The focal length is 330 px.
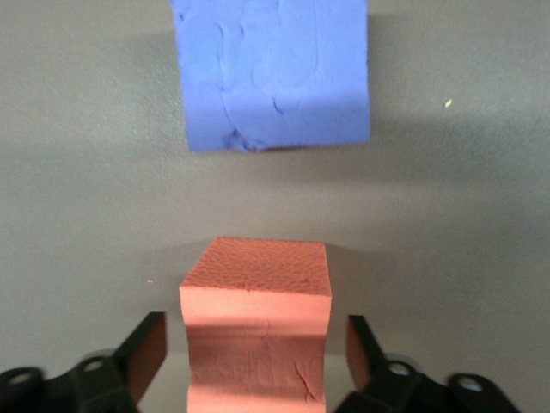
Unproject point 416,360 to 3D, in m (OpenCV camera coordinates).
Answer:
(0.081, 0.087, 0.192)

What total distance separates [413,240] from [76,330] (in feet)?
0.674

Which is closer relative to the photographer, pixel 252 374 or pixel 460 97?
pixel 252 374

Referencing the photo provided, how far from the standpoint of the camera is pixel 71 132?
175mm

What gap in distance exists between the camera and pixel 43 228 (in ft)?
0.618

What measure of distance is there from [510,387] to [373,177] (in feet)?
0.490

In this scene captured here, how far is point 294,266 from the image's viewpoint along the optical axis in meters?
0.150

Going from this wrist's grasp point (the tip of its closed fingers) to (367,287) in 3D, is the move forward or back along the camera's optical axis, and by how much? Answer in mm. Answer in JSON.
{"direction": "forward", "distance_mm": 20}

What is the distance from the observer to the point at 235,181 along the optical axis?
17.5 centimetres

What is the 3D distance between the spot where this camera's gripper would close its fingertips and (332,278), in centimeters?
5.1

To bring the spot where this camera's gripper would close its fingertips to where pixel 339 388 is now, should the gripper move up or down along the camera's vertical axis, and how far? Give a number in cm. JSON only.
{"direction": "down", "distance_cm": 4.5}

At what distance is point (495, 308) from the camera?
0.182 metres

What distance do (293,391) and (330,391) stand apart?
0.079 metres

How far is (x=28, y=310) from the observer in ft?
0.661

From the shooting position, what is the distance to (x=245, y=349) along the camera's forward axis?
0.437 ft

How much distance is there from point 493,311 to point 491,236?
4.4 cm

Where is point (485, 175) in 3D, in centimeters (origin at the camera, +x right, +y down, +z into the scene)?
(10.5, -1.7, 16.6)

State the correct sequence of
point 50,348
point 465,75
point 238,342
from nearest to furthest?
point 238,342
point 465,75
point 50,348

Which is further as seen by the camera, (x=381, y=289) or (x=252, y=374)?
(x=381, y=289)

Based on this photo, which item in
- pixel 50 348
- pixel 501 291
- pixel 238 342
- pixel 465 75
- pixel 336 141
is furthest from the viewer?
pixel 50 348

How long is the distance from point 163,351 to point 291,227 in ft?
0.281

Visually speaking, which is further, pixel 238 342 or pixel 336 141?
pixel 238 342

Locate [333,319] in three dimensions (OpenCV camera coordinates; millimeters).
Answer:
(32, 62, 190)

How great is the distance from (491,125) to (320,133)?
104mm

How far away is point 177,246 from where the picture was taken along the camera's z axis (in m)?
0.186

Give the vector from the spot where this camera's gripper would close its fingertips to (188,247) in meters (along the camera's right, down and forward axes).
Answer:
(-0.039, -0.042, 0.021)

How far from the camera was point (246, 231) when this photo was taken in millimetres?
181
